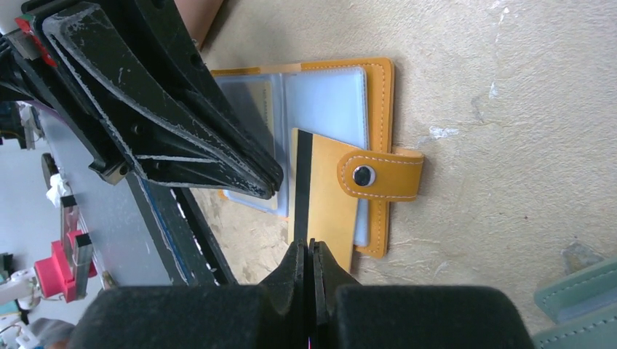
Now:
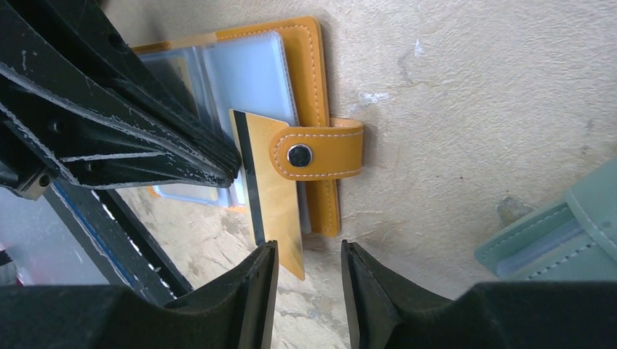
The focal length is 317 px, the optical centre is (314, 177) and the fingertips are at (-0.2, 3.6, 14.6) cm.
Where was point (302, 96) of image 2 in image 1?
[376, 124]
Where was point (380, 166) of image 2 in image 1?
[442, 197]
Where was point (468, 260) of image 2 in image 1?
[526, 304]
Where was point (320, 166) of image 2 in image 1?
[380, 188]
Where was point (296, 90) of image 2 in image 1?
[371, 119]
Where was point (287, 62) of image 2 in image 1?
[367, 93]
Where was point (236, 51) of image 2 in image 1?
[317, 81]
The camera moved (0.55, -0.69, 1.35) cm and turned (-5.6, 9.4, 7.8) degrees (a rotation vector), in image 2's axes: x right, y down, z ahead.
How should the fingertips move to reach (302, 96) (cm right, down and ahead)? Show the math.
Same point in image 1: (376, 124)
Lens distortion: small
Without the rotation = (376, 124) rotated by (5.6, -9.4, -7.8) degrees = (314, 88)
Parallax in x = 314 - 302 = 12 px
Pixels from centre = 314 - 314 = 0 px
Depth = (focal length * move right - pixels from centre * move ahead) / parallax = (317 * 0.55 - 0 * 1.35) / 12 = (174.35 - 0) / 12 = 174.35 / 12 = 14.5 cm
Right of the camera = (x - centre x) * depth / focal length = (302 - 314) * 14.5 / 317 = -0.5 cm
Down from the camera = (y - centre y) * depth / focal length = (96 - 177) * 14.5 / 317 = -3.7 cm
Offset = (right, down, depth) - fingertips = (-0.5, -3.7, 14.5) - (-0.2, 3.6, 14.6) = (-0.3, -7.3, -0.1) cm
Between the fingers? no
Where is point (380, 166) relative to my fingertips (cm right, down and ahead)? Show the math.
Same point in image 1: (442, 197)
Lens distortion: small
Without the rotation = (442, 197) rotated by (5.6, -9.4, -7.8) degrees = (384, 153)
Parallax in y = 153 - 166 = -13 px
Pixels from centre = 153 - 177 = -24 px
Depth = (focal length * move down - pixels from centre * move ahead) / parallax = (317 * (-0.69) - (-24) * 1.35) / (-13) = (-218.73 - (-32.4)) / (-13) = -186.33 / (-13) = 14.3 cm
Right of the camera = (x - centre x) * depth / focal length = (380 - 314) * 14.3 / 317 = 3.0 cm
Down from the camera = (y - centre y) * depth / focal length = (166 - 177) * 14.3 / 317 = -0.5 cm
Offset = (right, down, depth) - fingertips = (3.0, -0.5, 14.3) - (-0.2, 3.6, 14.6) = (3.2, -4.1, -0.3) cm
Between the fingers? no
